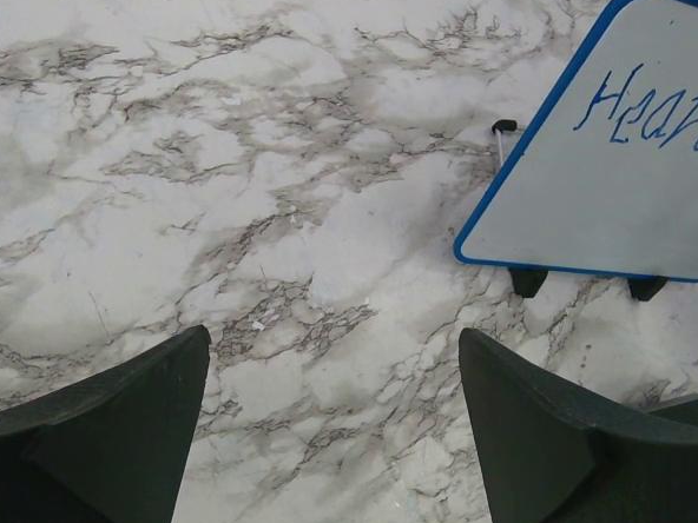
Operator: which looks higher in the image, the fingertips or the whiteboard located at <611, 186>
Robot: In the image, the whiteboard located at <611, 186> appears higher than the fingertips.
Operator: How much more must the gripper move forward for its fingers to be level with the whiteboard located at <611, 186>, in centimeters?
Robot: Around 18.1 cm forward.
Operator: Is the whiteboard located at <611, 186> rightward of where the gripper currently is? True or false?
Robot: true
